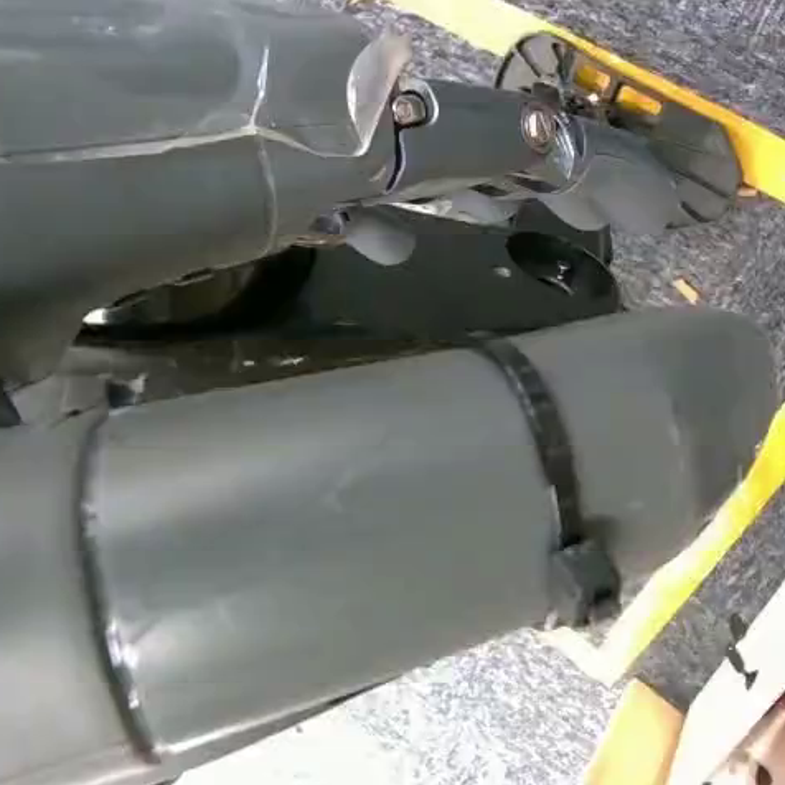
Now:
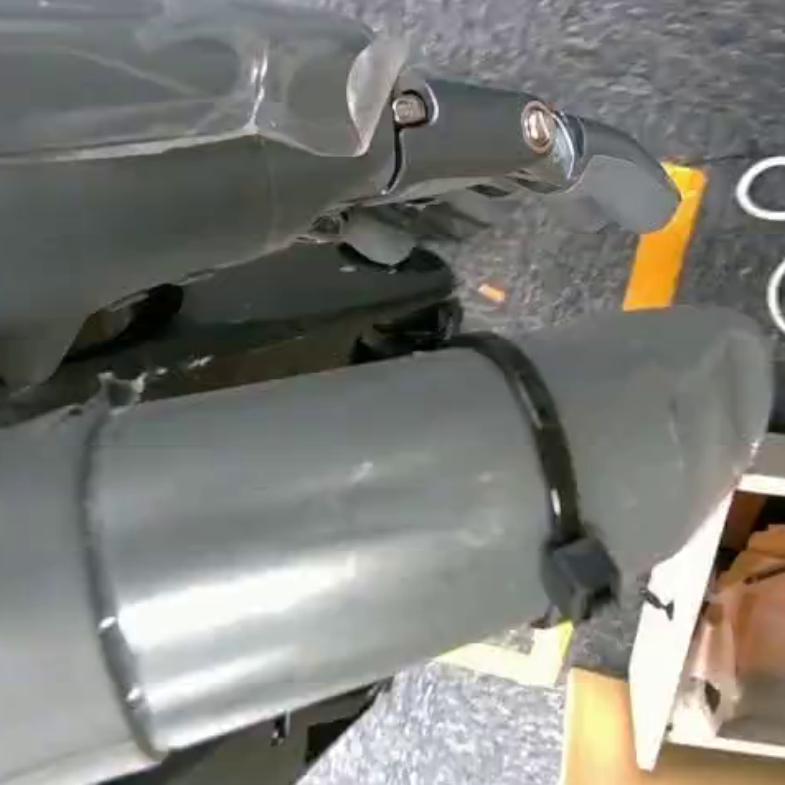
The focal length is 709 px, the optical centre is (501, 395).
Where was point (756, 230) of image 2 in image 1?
out of view
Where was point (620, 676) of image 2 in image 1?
[679, 709]
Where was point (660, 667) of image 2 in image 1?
[719, 726]
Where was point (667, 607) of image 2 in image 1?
[748, 675]
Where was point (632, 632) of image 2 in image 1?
[706, 675]
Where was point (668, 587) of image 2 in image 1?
[758, 656]
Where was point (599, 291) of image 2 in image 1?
out of view
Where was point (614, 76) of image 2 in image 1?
out of view
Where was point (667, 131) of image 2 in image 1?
out of view
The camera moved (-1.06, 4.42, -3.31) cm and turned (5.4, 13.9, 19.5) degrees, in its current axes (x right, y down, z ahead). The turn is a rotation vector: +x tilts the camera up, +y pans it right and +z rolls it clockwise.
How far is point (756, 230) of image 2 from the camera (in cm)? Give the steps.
Same point in image 1: out of view, so can't triangulate
Depth by eye ≈ 66.5 cm
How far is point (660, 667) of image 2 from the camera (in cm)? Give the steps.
Same point in image 1: (719, 726)
Lens distortion: small
Corrected for the turn = (719, 726) rotated by (-5.4, -13.9, -19.5) degrees = (655, 723)
Disparity in y = 723 - 667 = 56 px
Pixels from centre = 723 - 395 = 328 px
Depth = (focal length · move down - pixels from centre · move ahead) / disparity = (709 · 4.42 - 328 · (-3.31)) / 56 = (3133.78 - (-1085.68)) / 56 = 4219.46 / 56 = 75.3 cm
